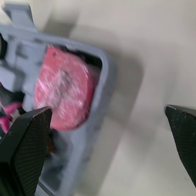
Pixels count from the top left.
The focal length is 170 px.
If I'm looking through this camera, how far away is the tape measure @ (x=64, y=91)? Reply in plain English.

It's 11.6 centimetres away.

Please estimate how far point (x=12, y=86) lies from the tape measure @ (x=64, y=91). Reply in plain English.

They're about 8.6 centimetres apart.

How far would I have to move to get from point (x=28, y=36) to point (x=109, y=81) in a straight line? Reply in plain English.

Approximately 8.7 centimetres.

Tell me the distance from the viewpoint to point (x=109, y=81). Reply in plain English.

Close to 10.3 centimetres.

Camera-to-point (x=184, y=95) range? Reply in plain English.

The depth is 9.0 centimetres.

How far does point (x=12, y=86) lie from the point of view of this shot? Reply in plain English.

Roughly 17.2 centimetres.

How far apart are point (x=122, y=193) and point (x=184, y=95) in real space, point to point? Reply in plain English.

7.1 centimetres or so.

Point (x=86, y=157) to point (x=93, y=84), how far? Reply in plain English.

Close to 5.1 centimetres.

